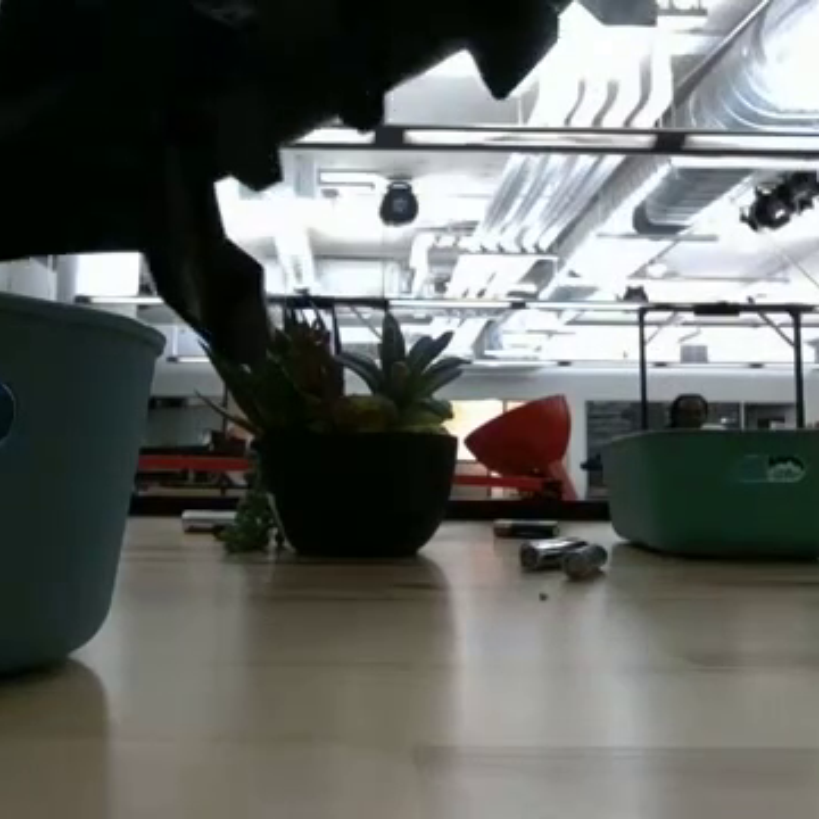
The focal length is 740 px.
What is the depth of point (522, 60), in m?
0.25
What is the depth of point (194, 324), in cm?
26.7
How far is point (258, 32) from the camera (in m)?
0.18
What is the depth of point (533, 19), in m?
0.24
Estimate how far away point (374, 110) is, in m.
0.23
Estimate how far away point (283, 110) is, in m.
0.20
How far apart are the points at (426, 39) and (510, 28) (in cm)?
4.0
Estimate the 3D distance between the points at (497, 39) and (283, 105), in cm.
9.6
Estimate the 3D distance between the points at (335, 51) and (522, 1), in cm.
7.6
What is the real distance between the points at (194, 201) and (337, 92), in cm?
5.6
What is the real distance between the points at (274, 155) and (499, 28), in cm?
10.0
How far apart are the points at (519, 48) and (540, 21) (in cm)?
1.3
